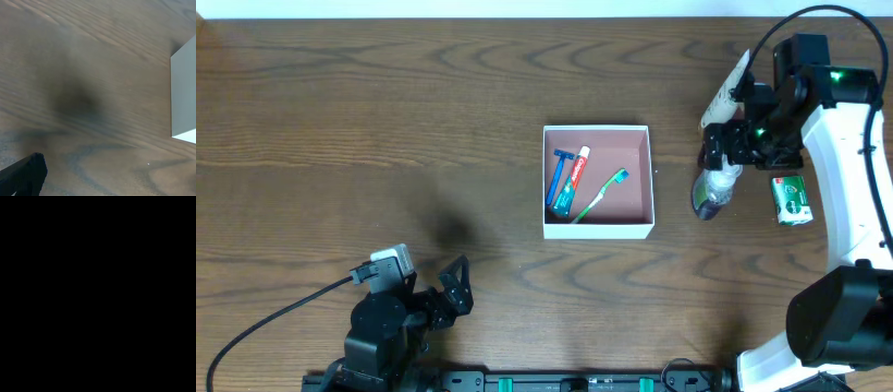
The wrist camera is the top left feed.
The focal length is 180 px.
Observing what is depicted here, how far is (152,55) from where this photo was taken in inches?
14.51

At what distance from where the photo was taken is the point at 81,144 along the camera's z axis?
0.829ft

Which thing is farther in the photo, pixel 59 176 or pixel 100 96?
pixel 100 96

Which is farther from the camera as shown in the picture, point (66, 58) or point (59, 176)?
point (66, 58)

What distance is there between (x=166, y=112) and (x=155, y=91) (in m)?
0.047

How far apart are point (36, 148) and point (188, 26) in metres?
0.476

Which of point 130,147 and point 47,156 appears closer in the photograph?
point 47,156

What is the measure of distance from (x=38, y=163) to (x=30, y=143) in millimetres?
154

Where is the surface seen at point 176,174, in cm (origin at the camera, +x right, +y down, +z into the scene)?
(13.0, 12.7, 27.5)

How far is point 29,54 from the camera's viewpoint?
28.5 centimetres

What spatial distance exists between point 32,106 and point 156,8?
0.394m

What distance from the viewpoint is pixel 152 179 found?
260mm

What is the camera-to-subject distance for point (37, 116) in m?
0.251

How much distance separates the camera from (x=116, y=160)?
10.14 inches

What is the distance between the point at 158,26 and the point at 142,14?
49 mm

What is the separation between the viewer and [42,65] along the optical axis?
28.4 centimetres

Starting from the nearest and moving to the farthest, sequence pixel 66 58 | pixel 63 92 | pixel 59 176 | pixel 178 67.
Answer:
pixel 59 176, pixel 63 92, pixel 66 58, pixel 178 67

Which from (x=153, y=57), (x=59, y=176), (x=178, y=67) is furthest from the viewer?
(x=153, y=57)

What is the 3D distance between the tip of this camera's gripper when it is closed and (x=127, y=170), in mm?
179

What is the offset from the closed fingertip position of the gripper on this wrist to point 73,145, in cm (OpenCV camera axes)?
(-4.6, 3.1, 15.5)

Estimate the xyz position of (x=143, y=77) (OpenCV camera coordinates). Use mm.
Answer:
(89, -40, 336)

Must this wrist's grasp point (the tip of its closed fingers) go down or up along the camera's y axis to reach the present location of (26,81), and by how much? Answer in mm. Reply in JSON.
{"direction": "up", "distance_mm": 56}

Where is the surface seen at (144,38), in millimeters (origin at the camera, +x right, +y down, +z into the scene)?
(104, -133, 383)

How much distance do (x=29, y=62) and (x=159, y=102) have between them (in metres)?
0.231

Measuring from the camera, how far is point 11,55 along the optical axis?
275 mm

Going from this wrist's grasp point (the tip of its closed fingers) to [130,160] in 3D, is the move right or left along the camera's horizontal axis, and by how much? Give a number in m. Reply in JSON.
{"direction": "right", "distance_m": 0.036}

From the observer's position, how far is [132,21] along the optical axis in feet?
1.284
